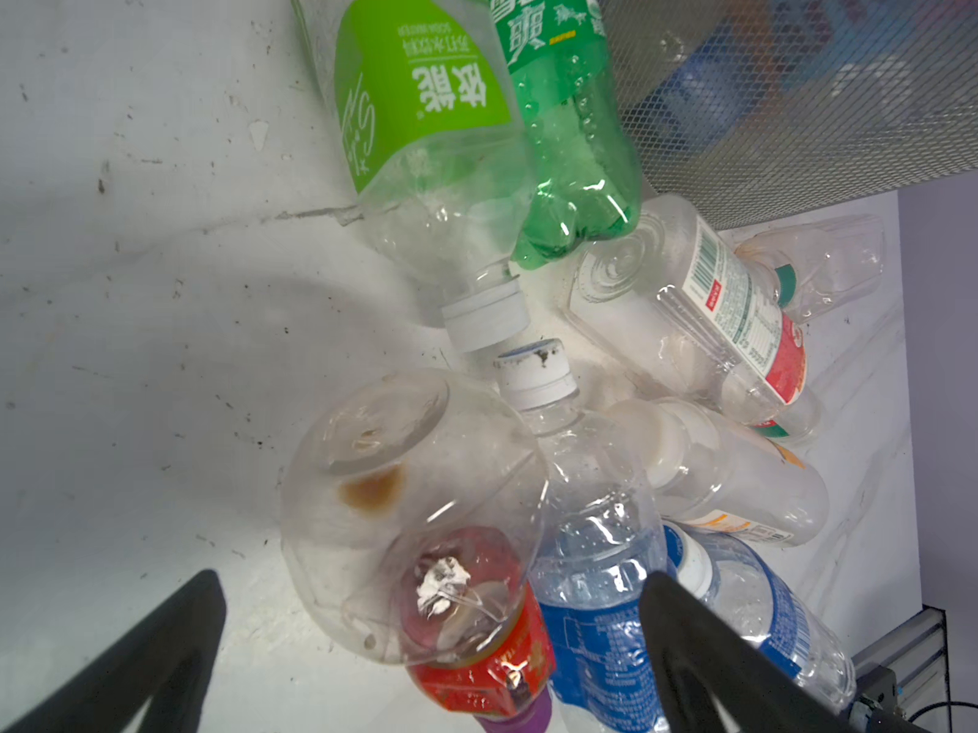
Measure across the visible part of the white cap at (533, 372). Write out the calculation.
Real size ≈ 2.3 cm
Opposite edges: (524, 346), (544, 404)
Size in pixels = √((544 - 524)² + (404 - 346)²) = 61 px
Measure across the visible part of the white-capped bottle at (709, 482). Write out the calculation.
Real size ≈ 5.2 cm
Opposite edges: (695, 526), (731, 420)
Size in pixels = √((731 - 695)² + (526 - 420)²) = 112 px
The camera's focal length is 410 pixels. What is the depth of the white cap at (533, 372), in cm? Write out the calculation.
Depth = focal length × real size / size in pixels = 410 × 2.3 / 61 = 15.5 cm
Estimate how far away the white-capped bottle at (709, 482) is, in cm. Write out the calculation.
Depth = focal length × real size / size in pixels = 410 × 5.2 / 112 = 19.0 cm
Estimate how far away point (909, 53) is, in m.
0.153
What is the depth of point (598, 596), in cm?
15.3
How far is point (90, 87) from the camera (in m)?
0.128
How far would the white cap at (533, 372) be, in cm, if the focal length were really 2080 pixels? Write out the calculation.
Depth = focal length × real size / size in pixels = 2080 × 2.3 / 61 = 78.4 cm
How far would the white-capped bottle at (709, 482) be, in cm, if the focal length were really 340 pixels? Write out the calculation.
Depth = focal length × real size / size in pixels = 340 × 5.2 / 112 = 15.8 cm
